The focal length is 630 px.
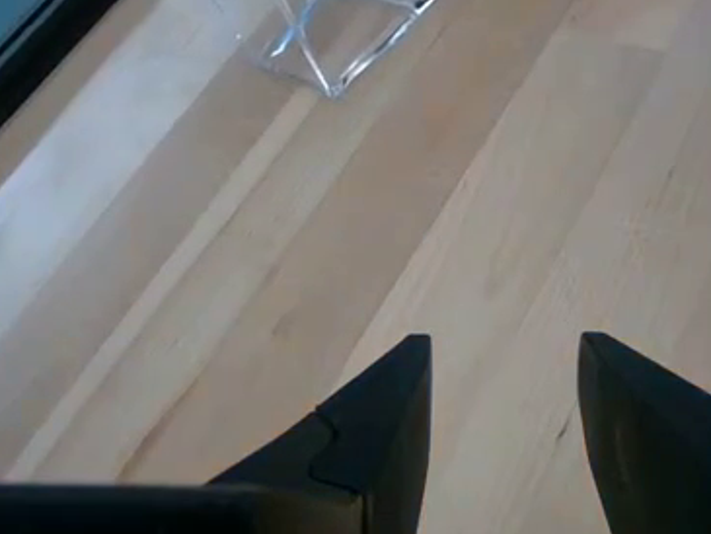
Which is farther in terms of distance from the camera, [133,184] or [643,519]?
[133,184]

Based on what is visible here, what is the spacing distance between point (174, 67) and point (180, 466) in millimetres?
193

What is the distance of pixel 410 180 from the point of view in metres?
0.240

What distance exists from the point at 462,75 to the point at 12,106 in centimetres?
23.2

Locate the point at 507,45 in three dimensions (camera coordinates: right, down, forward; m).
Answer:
(0.063, -0.092, 0.254)

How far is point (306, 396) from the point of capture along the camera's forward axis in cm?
21.5

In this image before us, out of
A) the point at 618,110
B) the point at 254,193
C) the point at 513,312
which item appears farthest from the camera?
the point at 254,193

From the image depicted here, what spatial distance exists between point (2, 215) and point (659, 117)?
0.938ft

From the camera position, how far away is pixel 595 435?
93mm

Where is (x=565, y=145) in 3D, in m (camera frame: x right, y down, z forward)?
(0.078, -0.045, 0.224)

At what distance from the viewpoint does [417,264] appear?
0.223 meters

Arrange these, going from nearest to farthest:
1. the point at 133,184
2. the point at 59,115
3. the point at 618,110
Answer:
the point at 618,110
the point at 133,184
the point at 59,115

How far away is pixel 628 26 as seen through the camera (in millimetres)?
239

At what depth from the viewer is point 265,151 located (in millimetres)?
271

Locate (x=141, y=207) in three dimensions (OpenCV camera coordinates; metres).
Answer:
(-0.090, -0.025, 0.280)

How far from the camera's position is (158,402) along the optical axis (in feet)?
0.765

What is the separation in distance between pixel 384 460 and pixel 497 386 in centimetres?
13.5

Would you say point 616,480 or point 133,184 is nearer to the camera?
point 616,480

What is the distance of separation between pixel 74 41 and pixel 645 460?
35.9 cm

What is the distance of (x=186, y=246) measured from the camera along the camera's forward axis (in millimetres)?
262

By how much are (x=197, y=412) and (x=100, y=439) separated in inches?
1.47

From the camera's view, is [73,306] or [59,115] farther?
[59,115]

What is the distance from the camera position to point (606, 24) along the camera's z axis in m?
0.243
